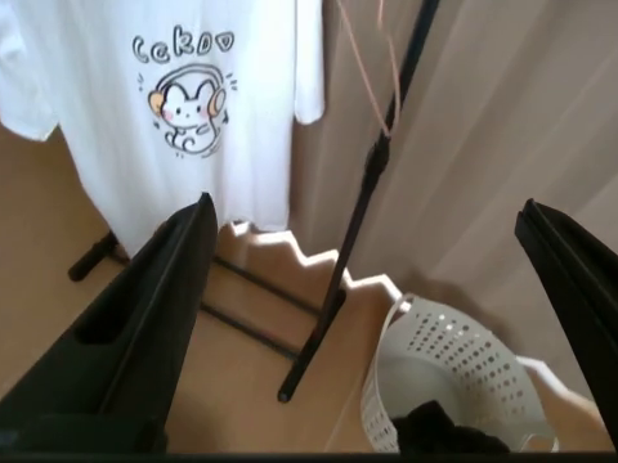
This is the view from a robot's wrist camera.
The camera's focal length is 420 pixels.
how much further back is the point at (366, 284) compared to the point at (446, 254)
approx. 32.9 centimeters
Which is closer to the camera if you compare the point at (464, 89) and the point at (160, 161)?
the point at (464, 89)
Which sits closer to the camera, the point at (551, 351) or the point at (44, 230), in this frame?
the point at (551, 351)
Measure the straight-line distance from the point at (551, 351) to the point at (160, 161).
approx. 120.9 centimeters
